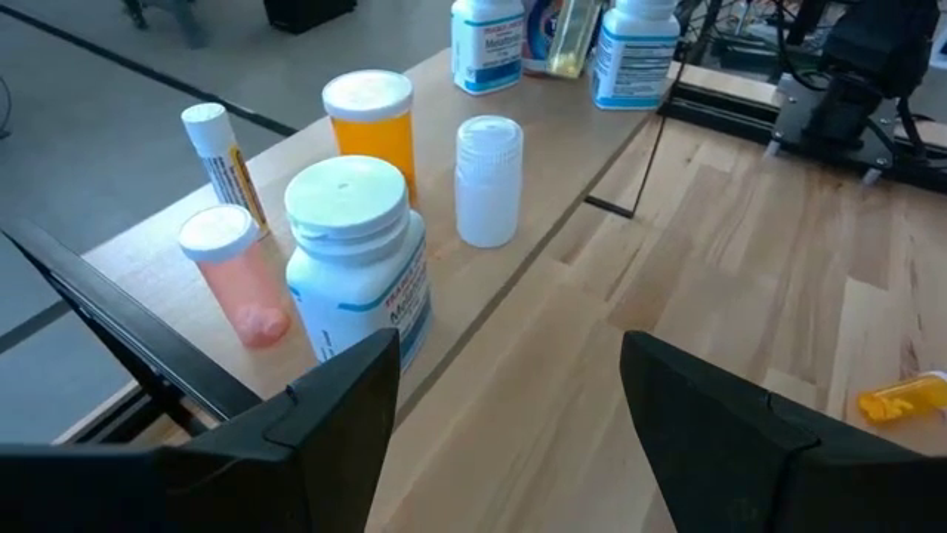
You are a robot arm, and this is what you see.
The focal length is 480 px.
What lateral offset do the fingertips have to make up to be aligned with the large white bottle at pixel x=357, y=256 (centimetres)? 4.8 left
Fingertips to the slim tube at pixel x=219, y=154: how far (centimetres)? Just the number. 18.4
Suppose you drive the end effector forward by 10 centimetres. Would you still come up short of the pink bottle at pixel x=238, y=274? no
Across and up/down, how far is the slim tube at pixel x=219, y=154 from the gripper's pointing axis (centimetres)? 12.9 left, then 3.1 up
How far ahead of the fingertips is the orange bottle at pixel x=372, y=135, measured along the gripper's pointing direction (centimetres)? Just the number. 15.5
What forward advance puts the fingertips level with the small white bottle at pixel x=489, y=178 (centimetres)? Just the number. 13.1
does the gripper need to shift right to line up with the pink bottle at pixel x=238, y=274 no
